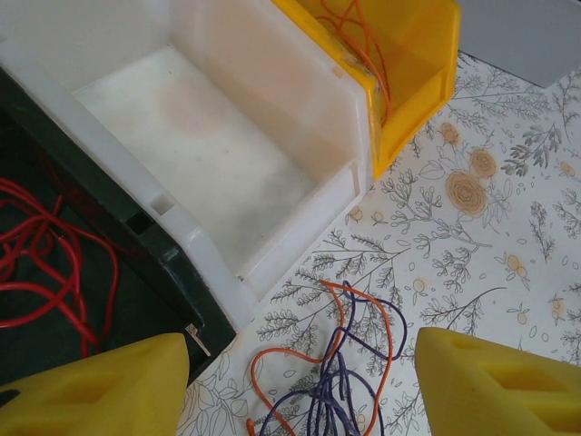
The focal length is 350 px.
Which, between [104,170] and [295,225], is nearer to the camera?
[104,170]

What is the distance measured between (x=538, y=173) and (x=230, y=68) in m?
0.29

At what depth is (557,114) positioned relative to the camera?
1.199 ft

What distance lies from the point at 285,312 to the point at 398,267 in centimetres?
8.7

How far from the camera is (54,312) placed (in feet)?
0.56

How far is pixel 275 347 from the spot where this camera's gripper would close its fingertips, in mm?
113

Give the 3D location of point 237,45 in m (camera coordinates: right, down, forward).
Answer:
(-0.033, -0.101, 0.205)

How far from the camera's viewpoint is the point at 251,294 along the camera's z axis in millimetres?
163

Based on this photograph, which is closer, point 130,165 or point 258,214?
point 130,165

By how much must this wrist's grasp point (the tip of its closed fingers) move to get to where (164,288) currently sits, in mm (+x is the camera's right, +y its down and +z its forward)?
(-58, -4, 61)

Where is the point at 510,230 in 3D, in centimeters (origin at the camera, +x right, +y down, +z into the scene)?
(17.8, 1.0, 28.7)

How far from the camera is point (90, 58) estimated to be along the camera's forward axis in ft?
0.66

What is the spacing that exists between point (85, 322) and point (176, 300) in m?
0.04

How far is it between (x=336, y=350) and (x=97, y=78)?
8.64 inches

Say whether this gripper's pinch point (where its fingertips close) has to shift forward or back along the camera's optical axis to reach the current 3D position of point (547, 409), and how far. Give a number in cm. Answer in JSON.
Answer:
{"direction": "back", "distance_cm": 3.5}

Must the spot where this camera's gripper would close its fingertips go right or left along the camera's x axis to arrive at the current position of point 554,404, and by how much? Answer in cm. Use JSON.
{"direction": "right", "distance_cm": 4.2}

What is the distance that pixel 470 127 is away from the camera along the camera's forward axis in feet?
1.04

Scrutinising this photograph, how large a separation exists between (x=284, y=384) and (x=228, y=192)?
11.7cm

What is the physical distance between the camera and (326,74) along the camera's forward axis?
0.18 meters

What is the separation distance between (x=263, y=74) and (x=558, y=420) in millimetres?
199

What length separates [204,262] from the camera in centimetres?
13.5

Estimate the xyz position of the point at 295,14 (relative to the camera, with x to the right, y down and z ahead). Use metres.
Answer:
(0.001, -0.106, 0.183)

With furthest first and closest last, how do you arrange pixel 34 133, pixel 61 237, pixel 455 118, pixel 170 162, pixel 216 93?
pixel 455 118 → pixel 216 93 → pixel 170 162 → pixel 61 237 → pixel 34 133

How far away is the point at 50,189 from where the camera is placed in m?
0.19

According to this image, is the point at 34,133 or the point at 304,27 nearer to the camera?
the point at 34,133

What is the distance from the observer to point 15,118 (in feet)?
0.40

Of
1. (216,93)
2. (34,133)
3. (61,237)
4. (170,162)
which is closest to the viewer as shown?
(34,133)
